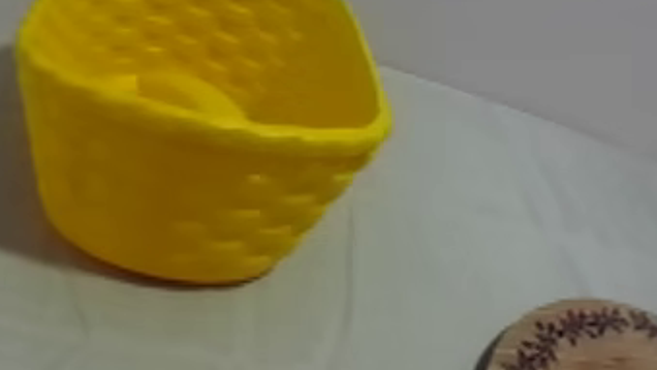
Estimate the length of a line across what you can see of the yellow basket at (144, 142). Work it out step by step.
True size ≈ 17.5 cm
Opposite edges: (18, 46), (352, 177)
Apparent size = √((352 - 18)² + (177 - 46)²) = 359 px
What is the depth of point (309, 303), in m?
0.434
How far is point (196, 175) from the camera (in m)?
0.339
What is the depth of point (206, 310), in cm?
40.4
